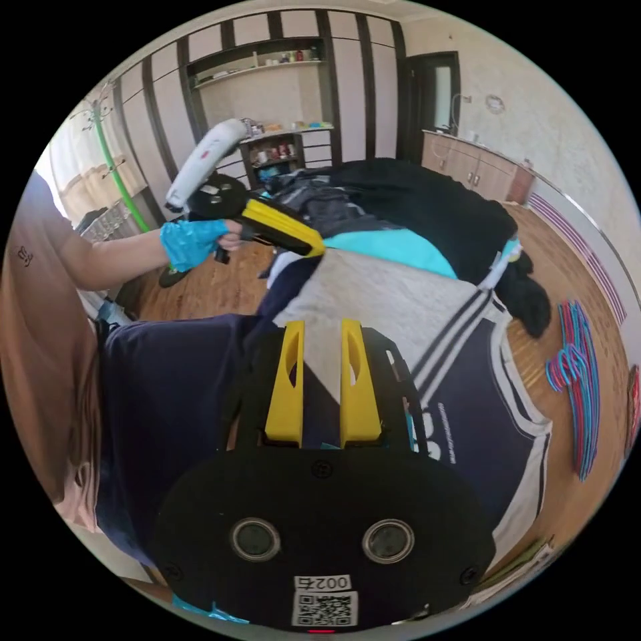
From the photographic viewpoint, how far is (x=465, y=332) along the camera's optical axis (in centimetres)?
24.6

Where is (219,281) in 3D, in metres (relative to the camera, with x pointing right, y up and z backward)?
(-0.788, 0.314, -1.271)

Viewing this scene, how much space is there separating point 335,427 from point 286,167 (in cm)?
318.5

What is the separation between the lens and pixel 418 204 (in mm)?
376

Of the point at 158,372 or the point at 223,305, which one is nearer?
the point at 158,372

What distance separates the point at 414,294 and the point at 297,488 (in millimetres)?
288

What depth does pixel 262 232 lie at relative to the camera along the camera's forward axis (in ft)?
0.628

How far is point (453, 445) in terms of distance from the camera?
0.175 metres

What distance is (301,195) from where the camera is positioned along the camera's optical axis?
0.406 m

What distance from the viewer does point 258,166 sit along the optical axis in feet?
6.511

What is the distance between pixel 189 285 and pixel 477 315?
1.759 meters

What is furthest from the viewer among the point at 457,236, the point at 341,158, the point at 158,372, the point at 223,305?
the point at 341,158

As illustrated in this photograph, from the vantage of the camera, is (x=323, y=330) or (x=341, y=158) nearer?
(x=323, y=330)

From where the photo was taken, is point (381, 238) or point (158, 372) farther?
point (381, 238)

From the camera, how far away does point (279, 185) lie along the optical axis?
0.518m

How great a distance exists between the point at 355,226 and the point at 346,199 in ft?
0.399

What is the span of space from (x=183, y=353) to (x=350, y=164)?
722 millimetres

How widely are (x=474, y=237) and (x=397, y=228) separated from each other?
0.579 ft

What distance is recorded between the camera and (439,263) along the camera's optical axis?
284 mm

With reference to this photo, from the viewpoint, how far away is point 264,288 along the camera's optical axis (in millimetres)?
1169

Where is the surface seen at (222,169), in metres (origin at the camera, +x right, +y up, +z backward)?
(-1.382, 2.116, -1.818)

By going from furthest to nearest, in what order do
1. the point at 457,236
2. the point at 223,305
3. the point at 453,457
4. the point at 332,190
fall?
the point at 223,305 > the point at 332,190 > the point at 457,236 > the point at 453,457

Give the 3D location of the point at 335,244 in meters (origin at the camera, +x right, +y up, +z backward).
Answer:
(0.022, 0.132, -0.299)
